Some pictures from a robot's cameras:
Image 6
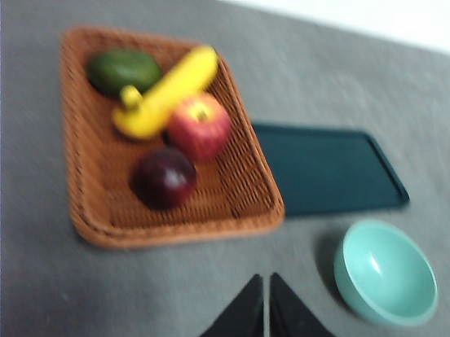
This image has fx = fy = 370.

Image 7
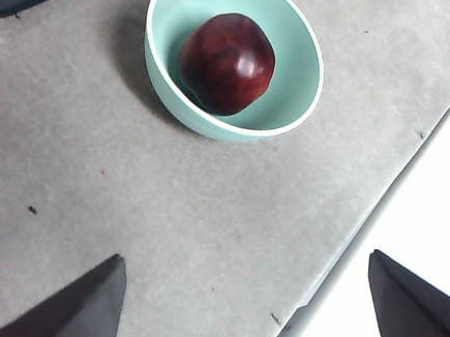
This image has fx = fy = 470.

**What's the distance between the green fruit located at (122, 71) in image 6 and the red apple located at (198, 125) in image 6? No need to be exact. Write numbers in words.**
twelve centimetres

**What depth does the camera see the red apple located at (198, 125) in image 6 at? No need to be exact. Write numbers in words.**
thirty-nine centimetres

